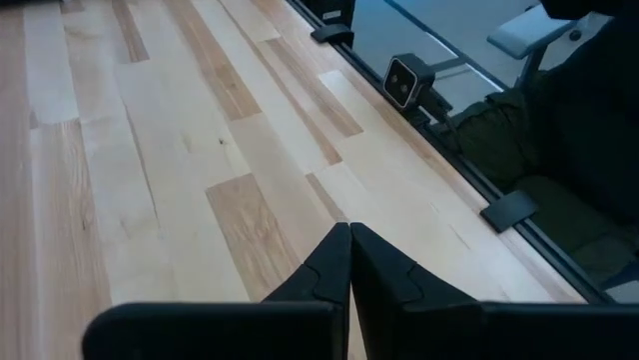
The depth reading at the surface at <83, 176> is 31.9 centimetres.
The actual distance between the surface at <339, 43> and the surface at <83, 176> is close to 38.5 centimetres.
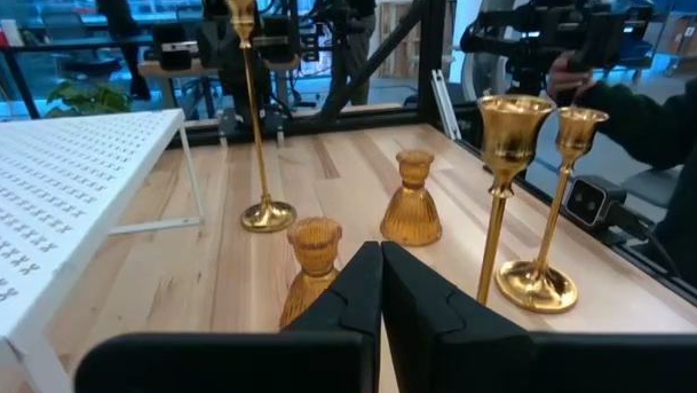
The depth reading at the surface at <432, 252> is 42.1 centimetres.
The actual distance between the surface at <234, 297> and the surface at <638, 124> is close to 56.6 centimetres.
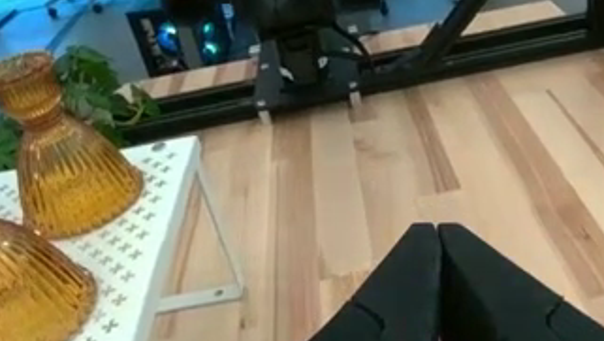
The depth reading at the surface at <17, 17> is 441.3 centimetres.
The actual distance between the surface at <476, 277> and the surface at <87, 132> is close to 35.1 centimetres.
